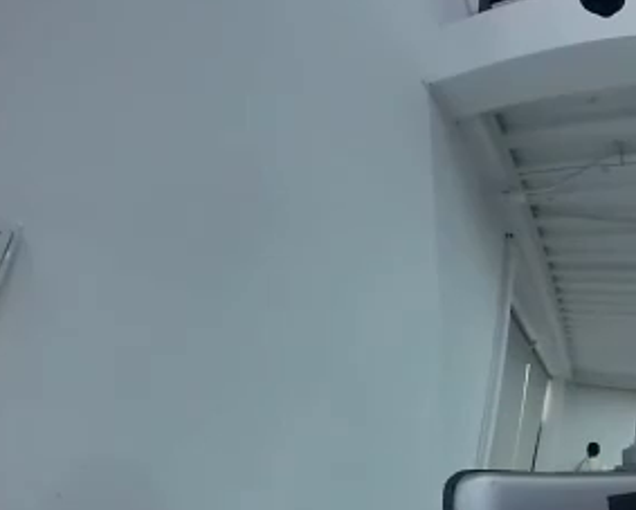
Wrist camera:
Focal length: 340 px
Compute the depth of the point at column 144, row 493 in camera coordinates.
That's 0.418 m.
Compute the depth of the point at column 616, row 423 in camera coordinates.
That's 3.113 m.
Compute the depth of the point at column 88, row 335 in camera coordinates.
That's 0.435 m.
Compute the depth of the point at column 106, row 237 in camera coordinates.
That's 0.482 m.
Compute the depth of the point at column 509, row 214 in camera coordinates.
That's 1.807 m.
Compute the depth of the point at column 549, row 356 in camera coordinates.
That's 3.393 m.
